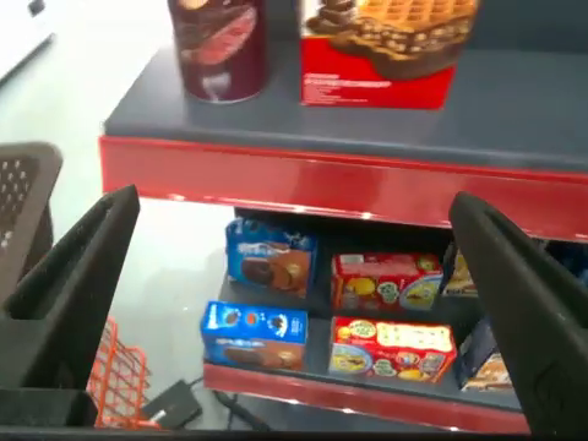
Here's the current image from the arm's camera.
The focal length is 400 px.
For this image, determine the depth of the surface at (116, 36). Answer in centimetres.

237.9 cm.

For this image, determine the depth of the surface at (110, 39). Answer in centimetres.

236.2 cm.

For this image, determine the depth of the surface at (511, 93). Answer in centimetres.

29.0 cm.

